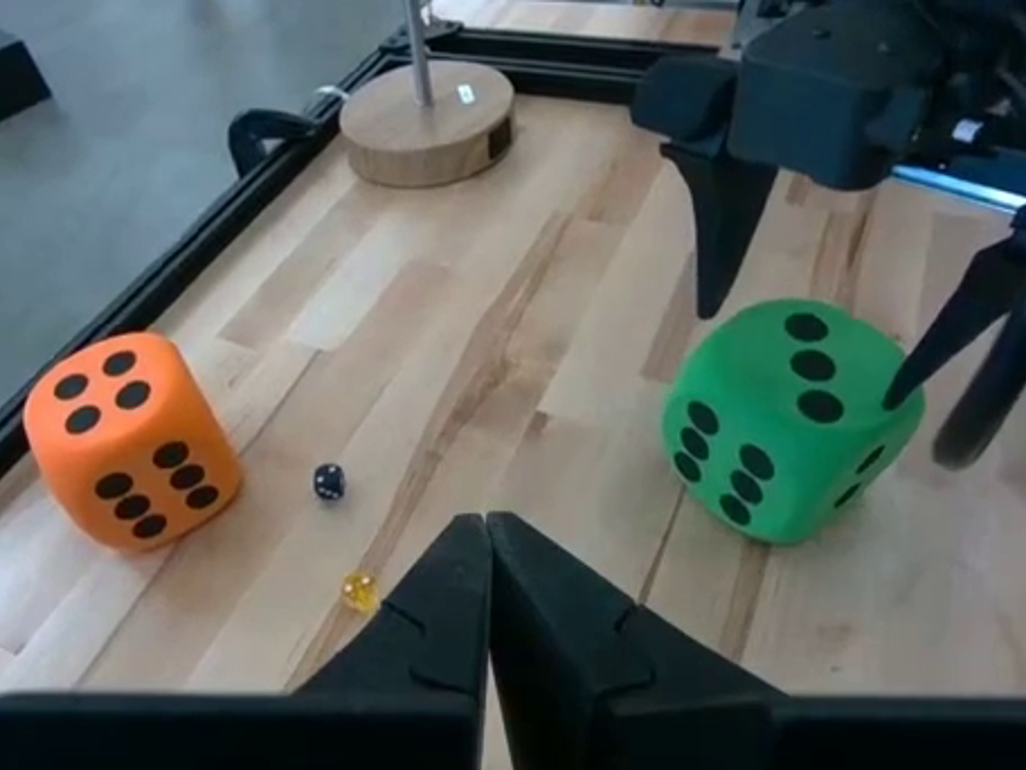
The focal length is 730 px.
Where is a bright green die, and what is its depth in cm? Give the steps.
Position in the image: (786, 435)
Edges: (700, 499), (872, 327)
Size in the image = sqrt((872 - 700)^2 + (499 - 327)^2) = 243 px
True size: about 10.2 cm
Distance from the camera = focal length * true size / size in the image = 730 * 10.2 / 243 = 30.6 cm
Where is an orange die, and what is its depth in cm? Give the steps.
Position in the image: (136, 458)
Edges: (77, 352), (176, 534)
Size in the image = sqrt((176 - 77)^2 + (534 - 352)^2) = 207 px
True size: about 10.4 cm
Distance from the camera = focal length * true size / size in the image = 730 * 10.4 / 207 = 36.7 cm
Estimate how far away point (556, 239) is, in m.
0.497
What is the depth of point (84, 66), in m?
3.035
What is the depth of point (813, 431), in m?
0.279
